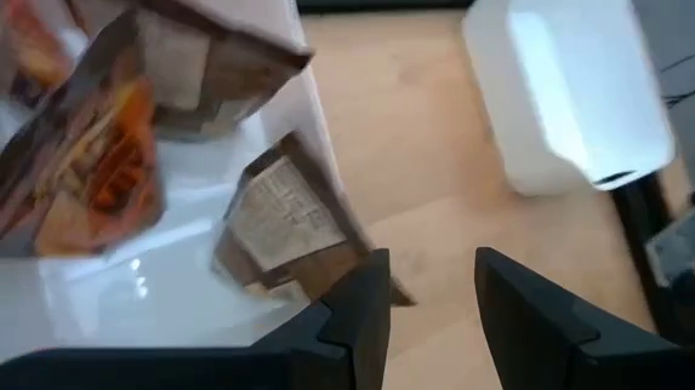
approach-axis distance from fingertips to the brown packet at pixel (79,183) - 3.7 cm
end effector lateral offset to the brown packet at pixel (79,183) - 12.3 cm left
